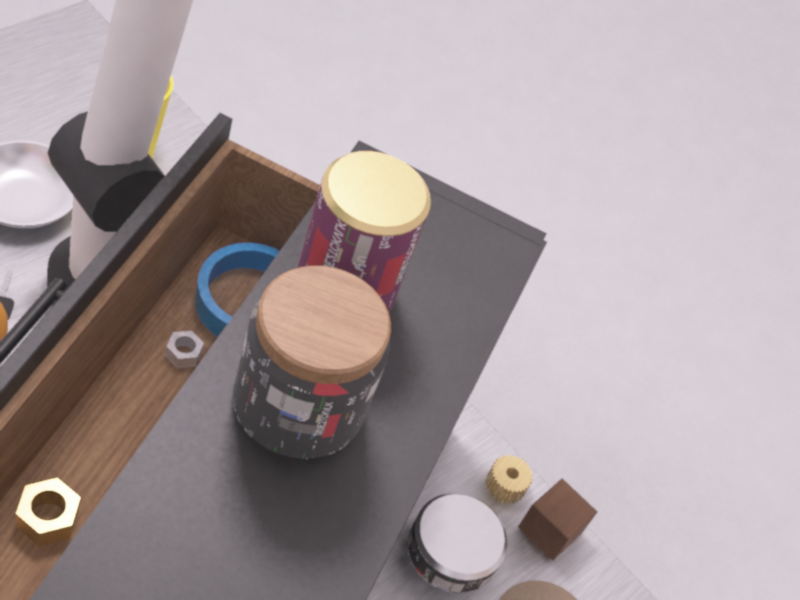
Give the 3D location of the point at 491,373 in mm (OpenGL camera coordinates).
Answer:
(153, -123, -2126)

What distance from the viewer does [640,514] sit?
2.024 m

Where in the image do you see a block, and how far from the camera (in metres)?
[557, 519], 1.143 metres

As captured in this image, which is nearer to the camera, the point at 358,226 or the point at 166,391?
the point at 358,226

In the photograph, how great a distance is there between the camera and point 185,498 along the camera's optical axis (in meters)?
0.792

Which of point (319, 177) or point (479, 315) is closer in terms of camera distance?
point (479, 315)

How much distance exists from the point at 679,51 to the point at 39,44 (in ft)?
5.675

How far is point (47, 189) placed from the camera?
1.289 meters

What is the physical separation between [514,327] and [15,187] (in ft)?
3.611

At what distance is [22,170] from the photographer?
129.2 centimetres

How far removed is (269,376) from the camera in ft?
2.522

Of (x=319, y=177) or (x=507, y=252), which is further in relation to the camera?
(x=319, y=177)

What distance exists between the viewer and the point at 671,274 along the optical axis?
2368 millimetres

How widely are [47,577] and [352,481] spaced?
0.199 m

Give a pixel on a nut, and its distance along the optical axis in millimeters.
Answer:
(184, 341), 1021 millimeters

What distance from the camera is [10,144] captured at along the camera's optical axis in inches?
50.48

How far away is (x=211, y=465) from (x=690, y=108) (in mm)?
2072

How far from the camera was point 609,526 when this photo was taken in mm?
1996

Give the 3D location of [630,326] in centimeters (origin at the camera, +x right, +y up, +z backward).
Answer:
(41.0, -4.7, -226.4)
